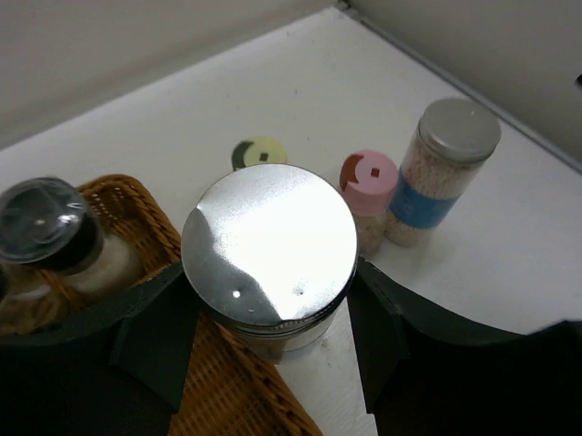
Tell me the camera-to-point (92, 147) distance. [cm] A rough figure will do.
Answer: 45
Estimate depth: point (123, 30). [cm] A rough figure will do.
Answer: 47
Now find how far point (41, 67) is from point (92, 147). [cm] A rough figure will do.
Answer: 12
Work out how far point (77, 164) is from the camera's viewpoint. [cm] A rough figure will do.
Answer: 43
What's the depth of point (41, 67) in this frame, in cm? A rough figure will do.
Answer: 44
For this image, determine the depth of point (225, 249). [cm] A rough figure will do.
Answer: 11
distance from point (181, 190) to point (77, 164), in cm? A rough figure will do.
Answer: 14
